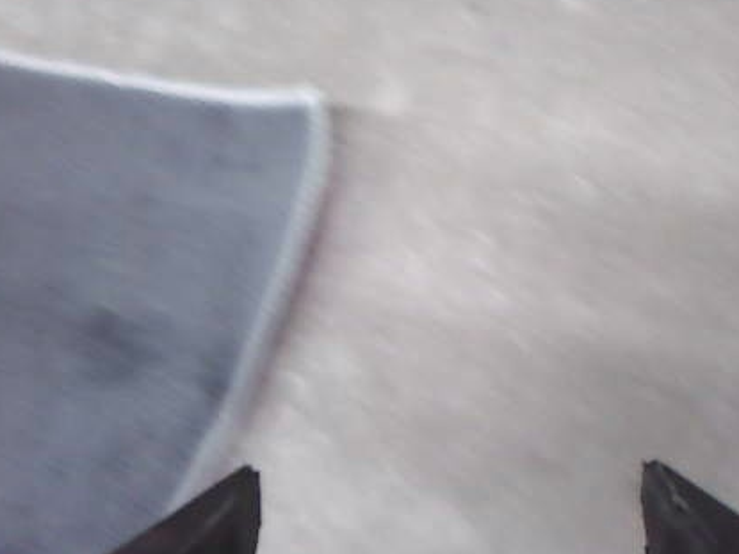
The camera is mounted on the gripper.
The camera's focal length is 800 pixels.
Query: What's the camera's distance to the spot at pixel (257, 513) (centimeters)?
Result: About 12.5cm.
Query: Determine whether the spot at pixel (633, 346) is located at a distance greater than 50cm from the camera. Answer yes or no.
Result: No.
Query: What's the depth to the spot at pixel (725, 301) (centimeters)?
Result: About 27.0cm.
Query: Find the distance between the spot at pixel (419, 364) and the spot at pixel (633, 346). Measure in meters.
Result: About 0.077m.
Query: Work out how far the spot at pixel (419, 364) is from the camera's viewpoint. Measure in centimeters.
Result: About 29.4cm.
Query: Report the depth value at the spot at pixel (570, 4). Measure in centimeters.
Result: About 34.2cm.
